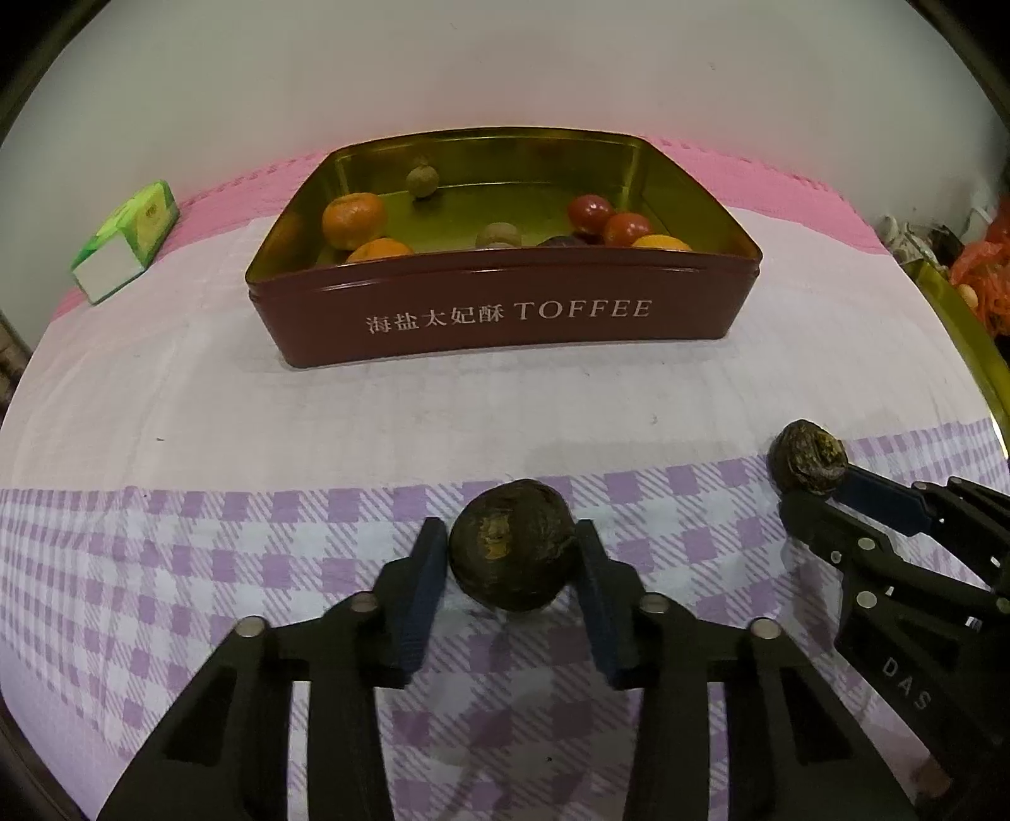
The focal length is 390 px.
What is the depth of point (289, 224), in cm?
16.3
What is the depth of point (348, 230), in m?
0.19
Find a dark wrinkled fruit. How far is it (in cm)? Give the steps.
Position in the image: (513, 551)
Endpoints: (449, 545), (576, 545)
Apparent size = 576 - 449 = 127 px
Physical size ≈ 3.6 cm
Depth = focal length * physical size / apparent size = 390 * 3.6 / 127 = 11.1 cm
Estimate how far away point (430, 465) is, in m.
0.14
